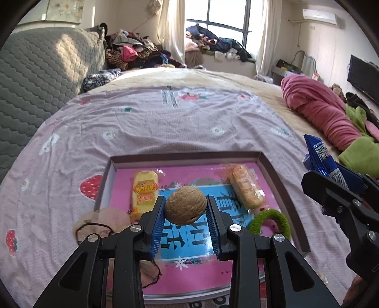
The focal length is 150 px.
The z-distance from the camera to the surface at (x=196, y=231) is 7 in.
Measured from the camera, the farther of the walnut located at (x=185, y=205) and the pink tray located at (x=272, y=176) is the pink tray.
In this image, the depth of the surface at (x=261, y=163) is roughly 11 in.
